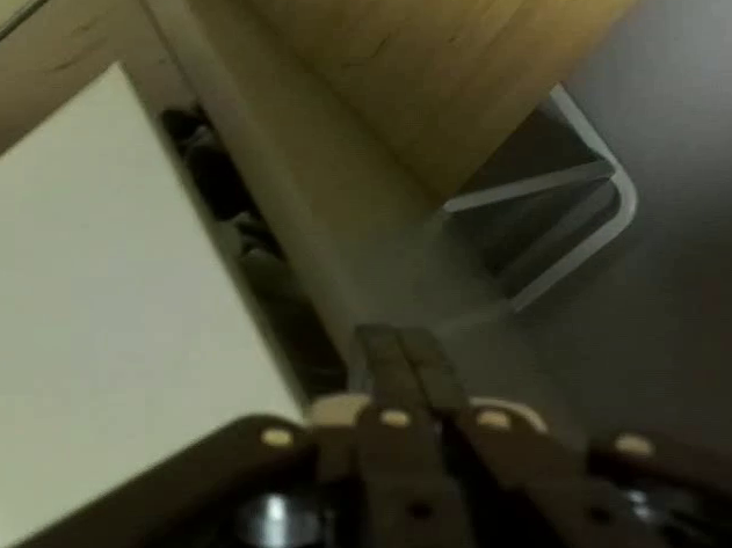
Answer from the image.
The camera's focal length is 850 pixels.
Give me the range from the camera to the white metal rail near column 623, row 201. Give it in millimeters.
1165 mm.
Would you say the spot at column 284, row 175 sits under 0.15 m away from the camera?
No.
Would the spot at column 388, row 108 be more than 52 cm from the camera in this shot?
Yes.
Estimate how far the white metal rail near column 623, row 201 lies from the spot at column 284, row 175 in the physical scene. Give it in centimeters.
94.8 cm.
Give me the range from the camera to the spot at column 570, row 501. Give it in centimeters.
10.5 cm.
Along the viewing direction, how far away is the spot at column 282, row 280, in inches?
10.6 in.
